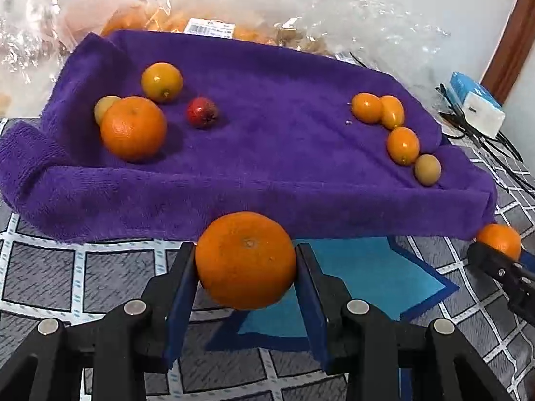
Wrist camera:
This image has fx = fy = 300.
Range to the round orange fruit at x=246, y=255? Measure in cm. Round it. About 10 centimeters from the camera.
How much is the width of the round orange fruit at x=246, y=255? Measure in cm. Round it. roughly 4 centimeters
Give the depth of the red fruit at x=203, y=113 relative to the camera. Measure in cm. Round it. It's 20 centimeters away.
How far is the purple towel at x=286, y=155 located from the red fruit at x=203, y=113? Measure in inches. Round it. It's about 3 inches.
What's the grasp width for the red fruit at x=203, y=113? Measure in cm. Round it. Close to 2 centimeters.
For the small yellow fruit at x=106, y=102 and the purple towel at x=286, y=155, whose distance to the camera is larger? That would be the purple towel.
